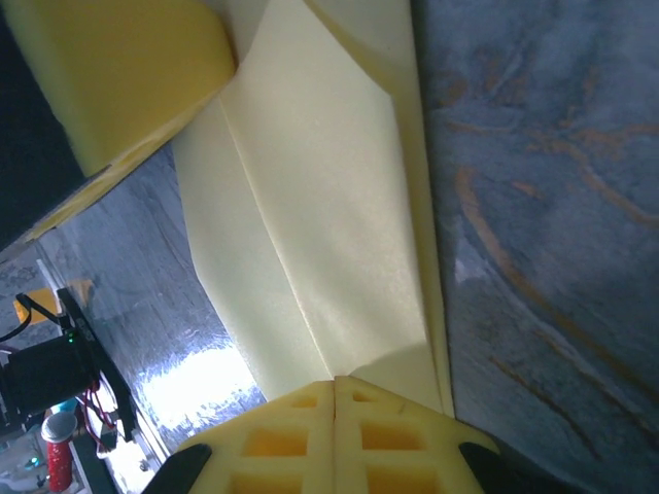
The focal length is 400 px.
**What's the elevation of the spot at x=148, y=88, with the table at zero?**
2.3 cm.

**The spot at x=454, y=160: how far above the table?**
0.0 cm.

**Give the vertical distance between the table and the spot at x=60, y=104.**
3.8 cm.

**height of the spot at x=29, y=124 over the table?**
4.2 cm.

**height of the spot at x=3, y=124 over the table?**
4.6 cm.

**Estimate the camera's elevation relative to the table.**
5.3 cm.

